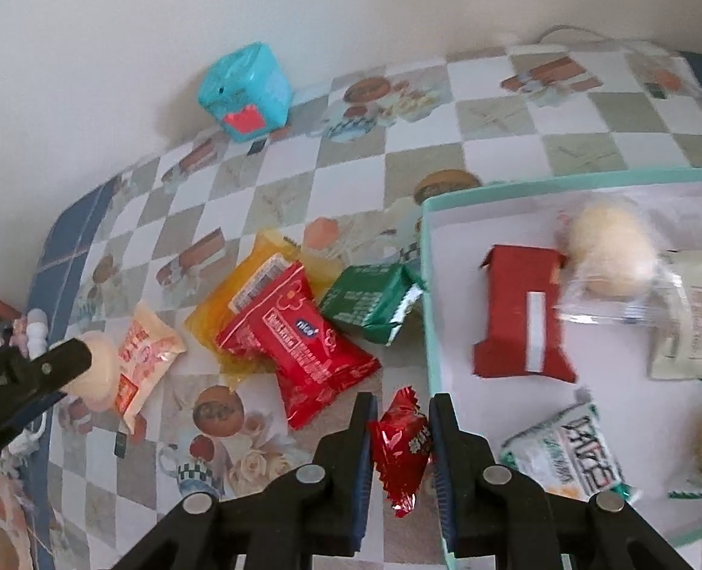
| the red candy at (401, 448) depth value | 10 cm |
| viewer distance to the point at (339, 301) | 22 cm |
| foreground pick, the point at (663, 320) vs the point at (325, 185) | the point at (663, 320) |
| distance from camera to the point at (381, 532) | 18 cm |
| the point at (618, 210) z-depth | 17 cm |
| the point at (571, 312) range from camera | 16 cm |
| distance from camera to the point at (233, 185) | 37 cm |
